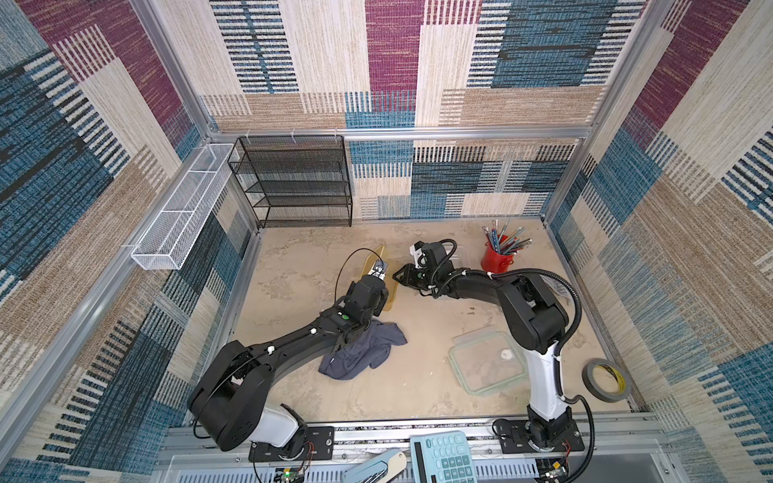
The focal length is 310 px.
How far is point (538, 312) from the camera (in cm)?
57.5
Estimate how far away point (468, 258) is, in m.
1.037
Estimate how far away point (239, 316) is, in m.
0.984
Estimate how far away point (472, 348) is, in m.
0.903
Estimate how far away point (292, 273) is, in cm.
107.4
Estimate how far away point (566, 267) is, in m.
1.143
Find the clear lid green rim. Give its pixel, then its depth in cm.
(483, 360), 87.9 cm
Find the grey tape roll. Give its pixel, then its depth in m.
(589, 367), 0.837 m
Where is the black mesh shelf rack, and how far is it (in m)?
(289, 180), 1.117 m
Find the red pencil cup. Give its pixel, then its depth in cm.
(494, 261), 103.6 cm
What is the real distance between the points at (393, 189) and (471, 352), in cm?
63.7
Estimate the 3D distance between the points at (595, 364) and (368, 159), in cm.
92.4
